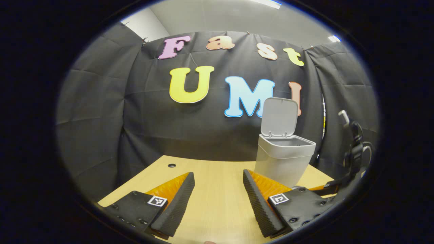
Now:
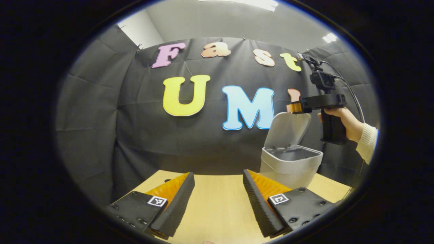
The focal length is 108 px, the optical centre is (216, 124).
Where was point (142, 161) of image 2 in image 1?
[147, 146]
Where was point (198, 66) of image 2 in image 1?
[203, 58]
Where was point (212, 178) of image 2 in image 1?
[212, 162]
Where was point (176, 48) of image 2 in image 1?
[182, 41]
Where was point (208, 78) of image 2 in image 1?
[212, 68]
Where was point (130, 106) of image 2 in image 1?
[137, 95]
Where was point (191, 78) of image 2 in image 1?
[196, 69]
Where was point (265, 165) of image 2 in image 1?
[262, 151]
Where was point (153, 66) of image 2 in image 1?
[159, 58]
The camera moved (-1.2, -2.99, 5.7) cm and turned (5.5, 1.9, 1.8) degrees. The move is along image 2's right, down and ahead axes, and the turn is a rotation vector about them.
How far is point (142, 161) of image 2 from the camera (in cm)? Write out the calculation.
Match in image 1: (147, 146)
Lens distortion: too large to triangulate
Depth by eye: about 68.8 cm
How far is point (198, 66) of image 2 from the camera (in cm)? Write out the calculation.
Match in image 1: (203, 58)
Lens distortion: too large to triangulate
Depth by eye: about 77.0 cm
